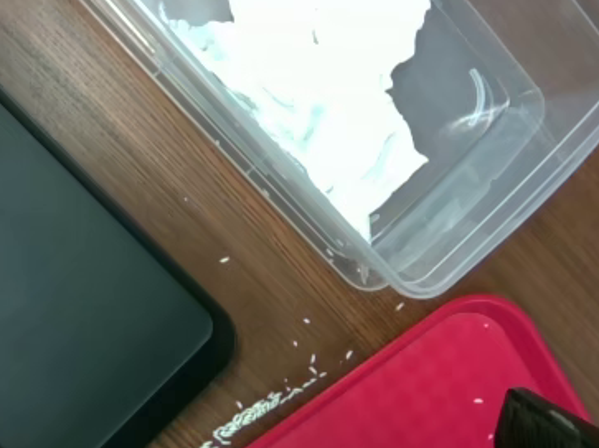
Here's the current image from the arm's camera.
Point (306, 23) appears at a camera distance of 0.333 m.
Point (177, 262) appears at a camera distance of 0.335 m.
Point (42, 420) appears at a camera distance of 0.315 m.
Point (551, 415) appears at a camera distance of 0.084 m.
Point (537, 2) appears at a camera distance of 0.322 m.
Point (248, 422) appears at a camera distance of 0.349 m.
